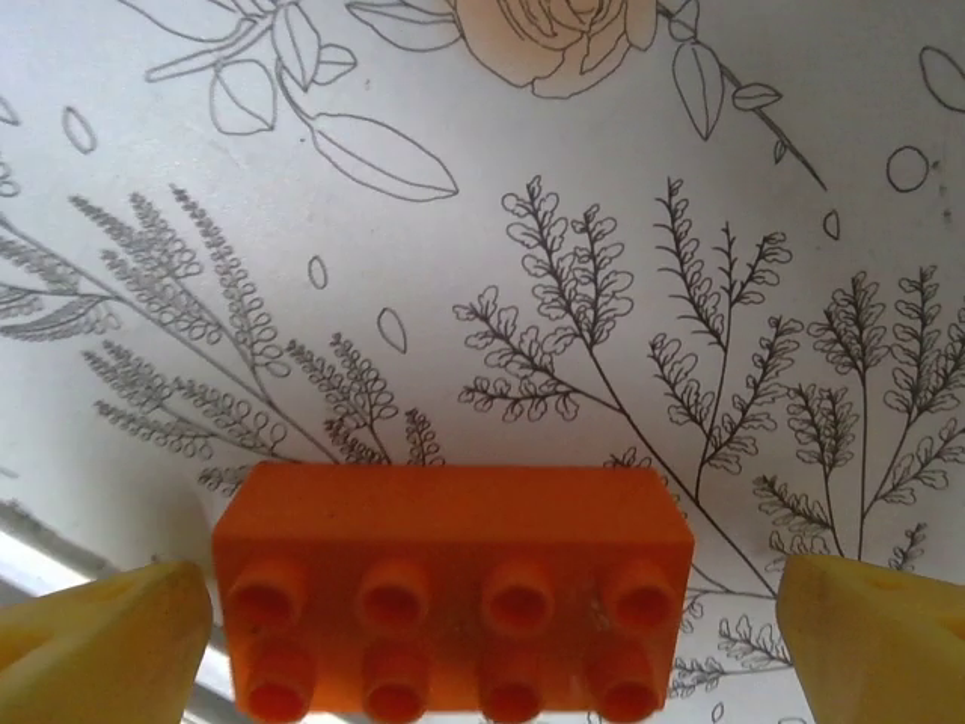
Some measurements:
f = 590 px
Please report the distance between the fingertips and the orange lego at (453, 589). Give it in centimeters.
About 1.5 cm.
